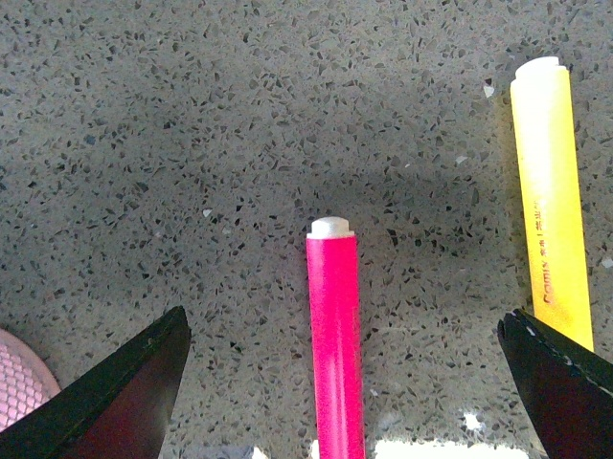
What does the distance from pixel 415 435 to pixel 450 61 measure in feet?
0.401

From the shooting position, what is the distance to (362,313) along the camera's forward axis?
0.411ft

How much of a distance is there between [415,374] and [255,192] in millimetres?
80

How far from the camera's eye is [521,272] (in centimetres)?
12.2

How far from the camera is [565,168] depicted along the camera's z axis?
0.108 meters

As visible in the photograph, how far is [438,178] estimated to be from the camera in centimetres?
12.1

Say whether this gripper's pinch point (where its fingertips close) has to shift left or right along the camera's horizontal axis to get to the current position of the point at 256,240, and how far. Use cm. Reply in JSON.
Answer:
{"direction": "left", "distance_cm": 2.4}

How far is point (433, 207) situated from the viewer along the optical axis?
0.121m

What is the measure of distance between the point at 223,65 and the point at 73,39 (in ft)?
0.166

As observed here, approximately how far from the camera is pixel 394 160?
4.77 inches

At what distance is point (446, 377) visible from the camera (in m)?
0.125

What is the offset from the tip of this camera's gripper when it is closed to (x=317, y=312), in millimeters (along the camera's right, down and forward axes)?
(-5, 1, 16)

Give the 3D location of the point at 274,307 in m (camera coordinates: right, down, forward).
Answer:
(-0.011, 0.024, 0.126)

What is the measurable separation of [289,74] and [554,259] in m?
0.097

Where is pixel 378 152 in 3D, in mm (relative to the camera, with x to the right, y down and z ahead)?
(23, -26, 121)

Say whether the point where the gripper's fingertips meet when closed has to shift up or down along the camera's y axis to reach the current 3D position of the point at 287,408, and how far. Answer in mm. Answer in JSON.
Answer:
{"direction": "down", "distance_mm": 37}

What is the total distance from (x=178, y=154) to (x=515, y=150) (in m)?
0.107

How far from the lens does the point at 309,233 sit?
0.117 meters

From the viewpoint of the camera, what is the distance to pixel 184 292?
0.127 meters

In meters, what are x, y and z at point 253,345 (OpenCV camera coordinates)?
(-0.018, 0.037, 0.127)

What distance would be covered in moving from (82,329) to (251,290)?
0.197 feet

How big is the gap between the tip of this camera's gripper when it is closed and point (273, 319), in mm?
33
